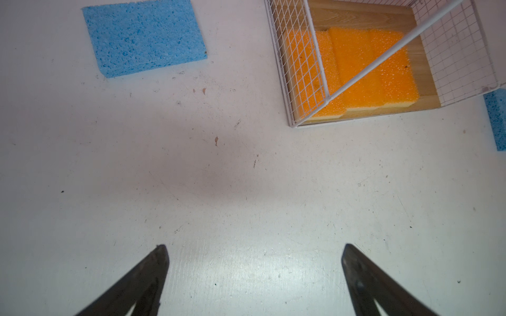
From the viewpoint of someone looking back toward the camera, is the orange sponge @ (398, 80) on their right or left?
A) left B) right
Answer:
A
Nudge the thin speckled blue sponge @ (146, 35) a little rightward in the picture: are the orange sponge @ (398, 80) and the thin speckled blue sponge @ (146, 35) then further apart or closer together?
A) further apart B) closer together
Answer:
B
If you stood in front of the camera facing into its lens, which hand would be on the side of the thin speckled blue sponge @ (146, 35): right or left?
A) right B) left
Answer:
A
